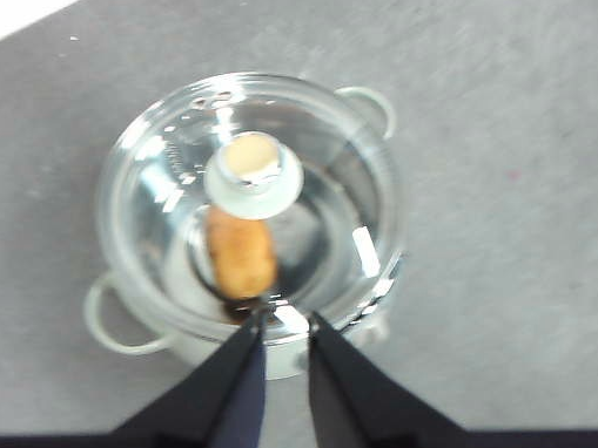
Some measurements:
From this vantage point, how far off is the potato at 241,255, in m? 0.439 metres
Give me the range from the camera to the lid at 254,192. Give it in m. 0.372 metres
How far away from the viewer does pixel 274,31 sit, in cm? 68.3 centimetres
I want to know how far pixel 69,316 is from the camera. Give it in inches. 20.4 inches
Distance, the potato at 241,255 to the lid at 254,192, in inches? 3.3 inches
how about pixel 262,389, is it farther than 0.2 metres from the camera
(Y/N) N
